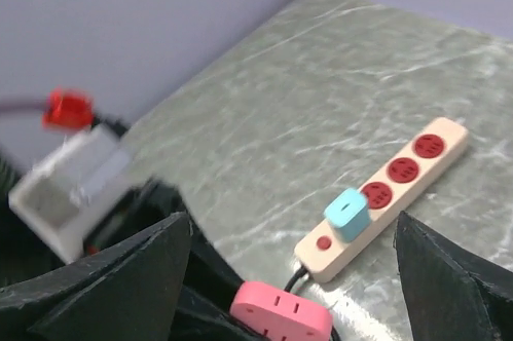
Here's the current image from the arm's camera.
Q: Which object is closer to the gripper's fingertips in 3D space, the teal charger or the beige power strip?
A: The teal charger
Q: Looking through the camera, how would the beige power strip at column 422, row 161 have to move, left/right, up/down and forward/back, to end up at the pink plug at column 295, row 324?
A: 14.1 cm to the left; 10.4 cm down; 22.0 cm back
